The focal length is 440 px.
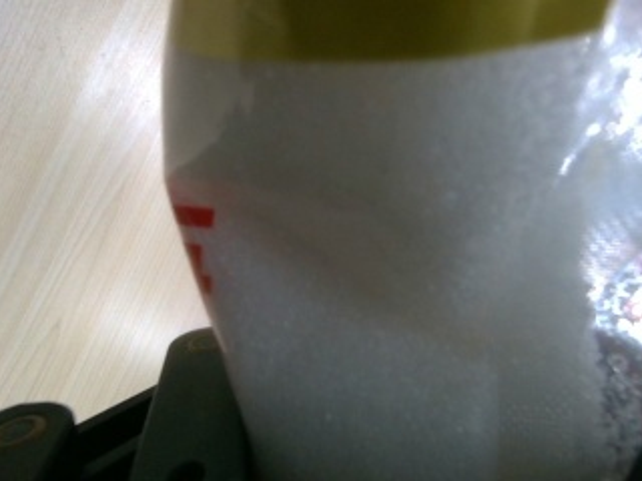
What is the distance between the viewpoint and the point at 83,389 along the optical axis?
0.350 meters

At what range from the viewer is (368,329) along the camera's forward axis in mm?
64

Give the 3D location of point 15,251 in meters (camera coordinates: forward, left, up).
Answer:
(0.221, 0.150, -0.005)

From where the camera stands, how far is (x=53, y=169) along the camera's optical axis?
217 mm

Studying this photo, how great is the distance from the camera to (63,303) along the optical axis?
0.912 feet

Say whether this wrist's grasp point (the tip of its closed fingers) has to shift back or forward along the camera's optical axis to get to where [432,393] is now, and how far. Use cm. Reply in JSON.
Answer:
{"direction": "back", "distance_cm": 5.1}

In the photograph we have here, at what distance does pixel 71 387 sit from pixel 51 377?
0.033 m

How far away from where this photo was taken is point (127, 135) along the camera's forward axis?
25.7 cm

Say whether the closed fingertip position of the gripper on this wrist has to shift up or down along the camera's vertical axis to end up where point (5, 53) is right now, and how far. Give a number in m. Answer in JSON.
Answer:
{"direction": "up", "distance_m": 0.077}

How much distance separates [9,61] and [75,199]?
0.086 metres

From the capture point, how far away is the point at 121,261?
12.59 inches

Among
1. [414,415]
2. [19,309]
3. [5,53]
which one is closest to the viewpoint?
[414,415]

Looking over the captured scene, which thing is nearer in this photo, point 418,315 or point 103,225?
point 418,315

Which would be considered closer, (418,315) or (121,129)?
(418,315)

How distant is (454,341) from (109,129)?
235mm

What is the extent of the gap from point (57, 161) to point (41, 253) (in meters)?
0.055

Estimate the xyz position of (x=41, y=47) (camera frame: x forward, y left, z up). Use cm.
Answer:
(18.0, 11.2, 7.8)

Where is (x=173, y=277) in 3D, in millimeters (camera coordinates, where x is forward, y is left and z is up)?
(416, 137, -35)

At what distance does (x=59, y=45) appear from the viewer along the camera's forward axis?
0.186 metres

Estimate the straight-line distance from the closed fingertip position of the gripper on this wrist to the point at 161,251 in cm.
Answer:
29.8

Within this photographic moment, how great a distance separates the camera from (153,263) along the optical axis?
366mm

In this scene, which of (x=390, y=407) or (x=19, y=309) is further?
(x=19, y=309)

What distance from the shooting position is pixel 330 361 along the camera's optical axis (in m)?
0.063

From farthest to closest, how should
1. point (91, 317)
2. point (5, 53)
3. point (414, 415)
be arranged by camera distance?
1. point (91, 317)
2. point (5, 53)
3. point (414, 415)

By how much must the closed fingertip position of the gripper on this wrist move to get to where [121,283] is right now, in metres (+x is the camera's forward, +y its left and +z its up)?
(0.222, 0.164, -0.026)

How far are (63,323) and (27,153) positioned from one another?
0.438 feet

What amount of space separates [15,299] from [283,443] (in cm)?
23.5
